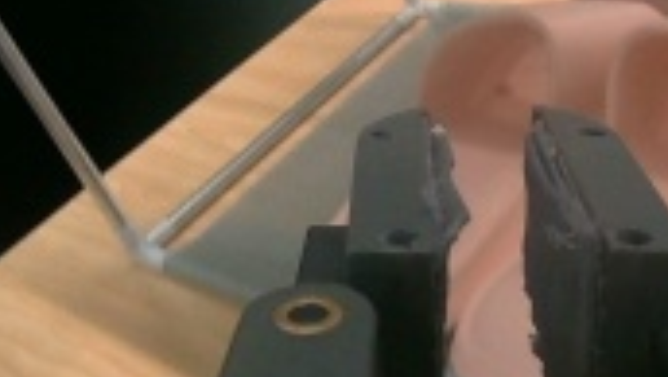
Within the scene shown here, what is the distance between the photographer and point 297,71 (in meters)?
0.594

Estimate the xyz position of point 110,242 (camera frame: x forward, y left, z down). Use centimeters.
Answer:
(51.2, 12.9, 3.1)

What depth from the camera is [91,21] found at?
1200mm

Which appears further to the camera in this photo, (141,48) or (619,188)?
(141,48)

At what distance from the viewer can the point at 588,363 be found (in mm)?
79

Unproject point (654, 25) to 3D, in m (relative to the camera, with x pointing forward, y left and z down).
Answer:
(0.316, -0.125, -0.064)

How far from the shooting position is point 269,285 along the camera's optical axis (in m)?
0.421

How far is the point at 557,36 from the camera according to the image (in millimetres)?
350

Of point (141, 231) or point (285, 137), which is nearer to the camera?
point (141, 231)

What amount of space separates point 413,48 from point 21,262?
0.278 metres

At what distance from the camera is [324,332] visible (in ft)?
0.230

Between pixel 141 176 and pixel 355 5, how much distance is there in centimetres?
20.9

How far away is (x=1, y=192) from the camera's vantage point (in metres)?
1.287

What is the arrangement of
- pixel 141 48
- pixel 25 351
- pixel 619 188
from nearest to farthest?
1. pixel 619 188
2. pixel 25 351
3. pixel 141 48

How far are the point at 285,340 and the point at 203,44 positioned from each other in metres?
1.292

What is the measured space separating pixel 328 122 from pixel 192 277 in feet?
0.436

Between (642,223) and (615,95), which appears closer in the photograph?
(642,223)

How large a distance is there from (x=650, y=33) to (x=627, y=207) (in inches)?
10.36

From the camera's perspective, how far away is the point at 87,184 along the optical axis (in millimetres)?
458

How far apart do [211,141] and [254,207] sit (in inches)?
3.81

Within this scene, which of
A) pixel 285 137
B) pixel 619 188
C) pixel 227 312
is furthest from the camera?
pixel 285 137

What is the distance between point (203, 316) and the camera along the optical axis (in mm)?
425

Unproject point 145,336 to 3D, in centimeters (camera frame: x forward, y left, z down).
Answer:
(43.1, 9.1, 7.2)
